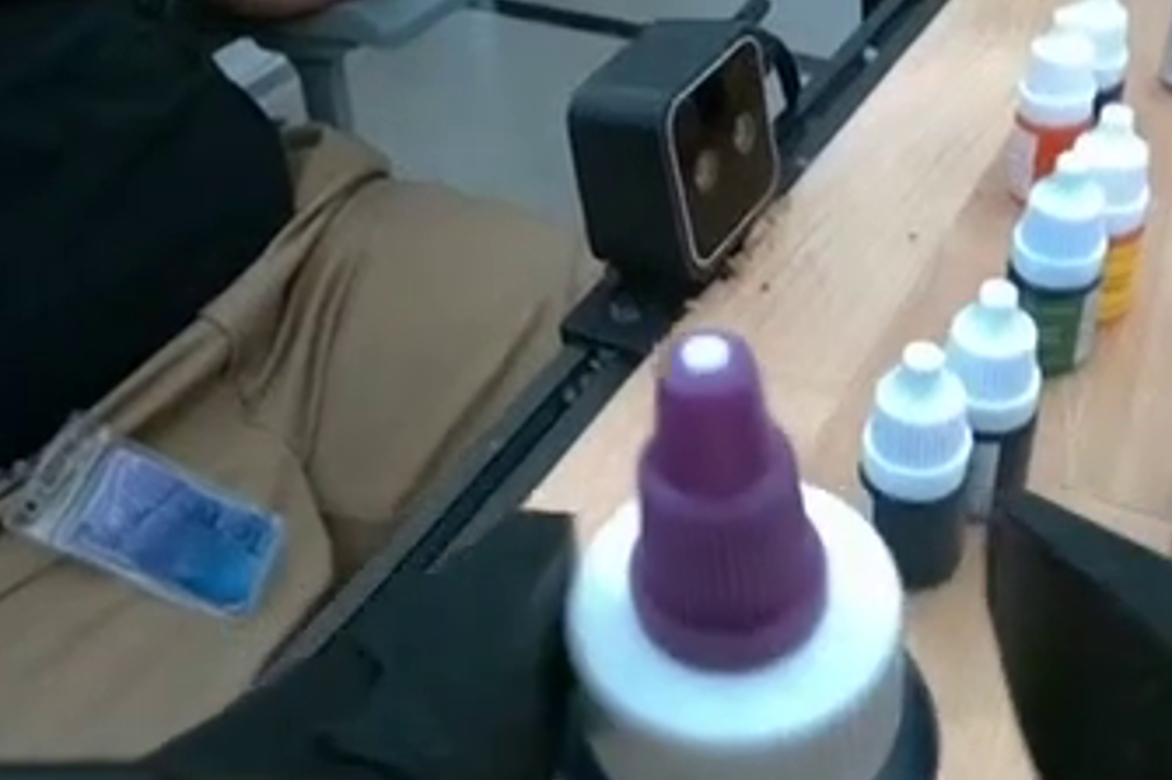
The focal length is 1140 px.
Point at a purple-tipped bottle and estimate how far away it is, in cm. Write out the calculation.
Location: (753, 690)
Opposite edges: (572, 647), (900, 647)
Size in the image = 900 − 572 = 328 px
Physical size ≈ 2.5 cm
Depth = focal length × physical size / size in the image = 1140 × 2.5 / 328 = 8.7 cm
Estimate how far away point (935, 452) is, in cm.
18.4
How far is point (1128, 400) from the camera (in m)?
0.233
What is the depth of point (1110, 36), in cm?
27.3
